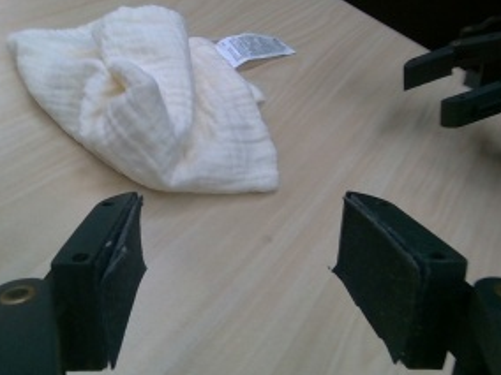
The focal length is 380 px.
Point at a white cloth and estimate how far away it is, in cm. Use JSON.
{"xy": [134, 85], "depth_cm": 19.9}
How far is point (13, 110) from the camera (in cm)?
24.3
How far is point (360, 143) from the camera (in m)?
0.315
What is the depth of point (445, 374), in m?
0.207
